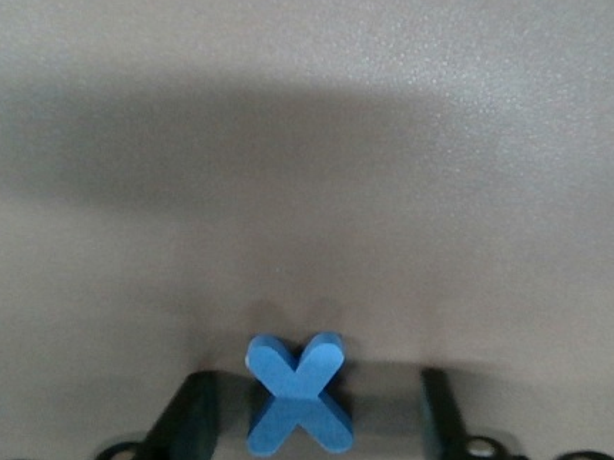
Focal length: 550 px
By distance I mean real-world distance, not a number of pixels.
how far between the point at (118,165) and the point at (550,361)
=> About 12.3 cm apart.
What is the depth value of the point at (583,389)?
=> 14.6 cm from the camera.
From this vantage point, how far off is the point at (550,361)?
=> That's 14.5 cm.
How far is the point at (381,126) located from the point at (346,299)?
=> About 4.6 cm apart.
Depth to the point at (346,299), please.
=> Maybe 14.5 cm.
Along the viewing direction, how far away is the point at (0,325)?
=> 15.2 cm, roughly.
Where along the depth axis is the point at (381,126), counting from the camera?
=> Somewhere near 13.5 cm.
